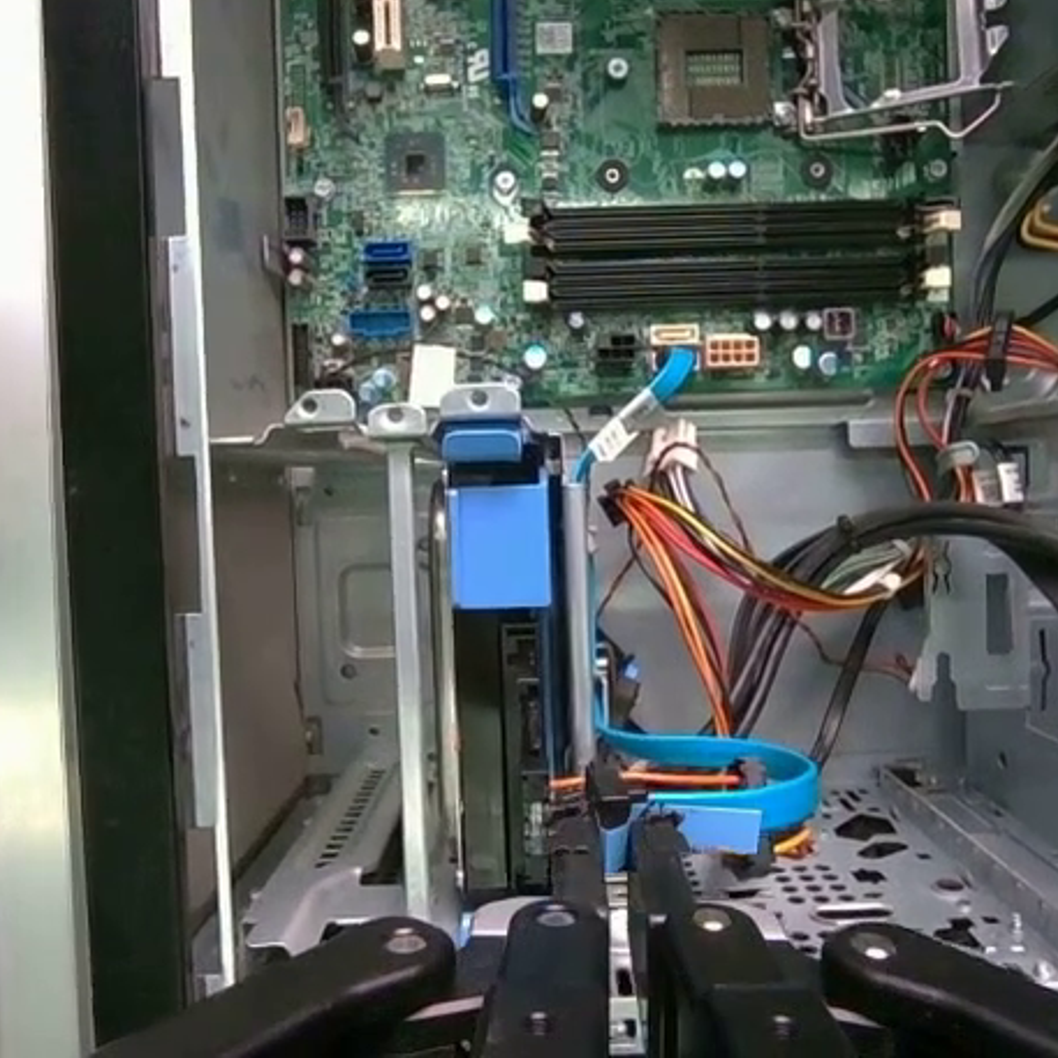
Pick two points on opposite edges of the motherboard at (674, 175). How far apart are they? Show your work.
Physical size ≈ 24.8 cm
Opposite edges: (285, 175), (950, 175)
Size in pixels = 950 - 285 = 665 px
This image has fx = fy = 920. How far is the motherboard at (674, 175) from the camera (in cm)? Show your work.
Distance from the camera = focal length * physical size / size in pixels = 920 * 24.8 / 665 = 34.3 cm
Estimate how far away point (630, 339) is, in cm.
33.2
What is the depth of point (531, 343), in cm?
34.1
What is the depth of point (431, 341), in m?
0.341
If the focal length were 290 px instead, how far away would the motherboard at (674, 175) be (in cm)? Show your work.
Distance from the camera = focal length * physical size / size in pixels = 290 * 24.8 / 665 = 10.8 cm
